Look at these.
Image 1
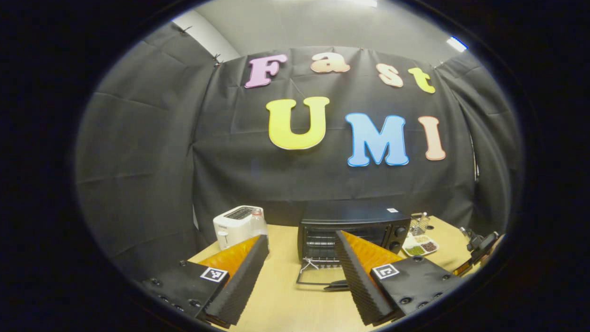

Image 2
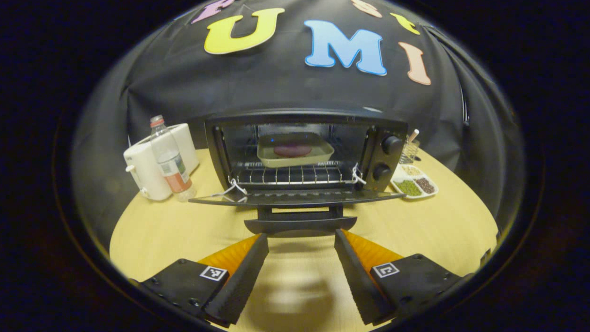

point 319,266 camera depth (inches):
6.9
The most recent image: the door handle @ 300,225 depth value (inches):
5.7
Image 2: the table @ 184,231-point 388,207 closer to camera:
table @ 184,231
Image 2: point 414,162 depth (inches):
17.8
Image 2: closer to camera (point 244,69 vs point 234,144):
point 234,144
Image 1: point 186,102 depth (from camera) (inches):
28.0
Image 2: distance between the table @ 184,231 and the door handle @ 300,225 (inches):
9.9
